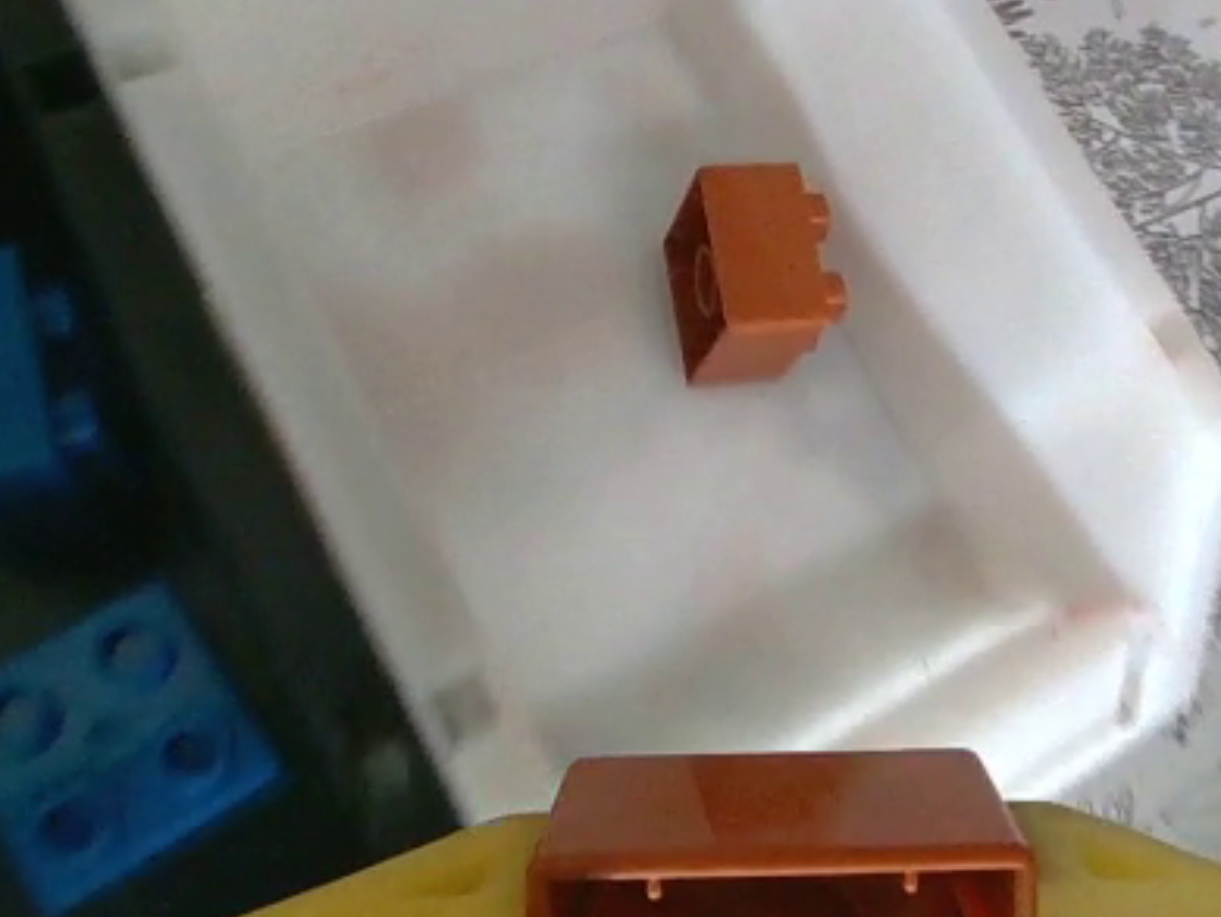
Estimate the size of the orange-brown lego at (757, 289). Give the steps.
Physical span ~ 4.0 cm
Edge pixels: (737, 168), (772, 378)
Span in the image = sqrt((772 - 737)**2 + (378 - 168)**2) = 213 px
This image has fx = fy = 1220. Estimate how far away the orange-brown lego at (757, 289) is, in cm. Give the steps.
Distance from the camera = focal length * physical span / span in the image = 1220 * 4.0 / 213 = 22.9 cm
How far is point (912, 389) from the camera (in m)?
0.236
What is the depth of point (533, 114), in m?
0.244
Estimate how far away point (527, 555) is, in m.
0.219
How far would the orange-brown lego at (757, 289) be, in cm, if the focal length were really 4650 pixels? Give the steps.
Distance from the camera = focal length * physical span / span in the image = 4650 * 4.0 / 213 = 87.3 cm
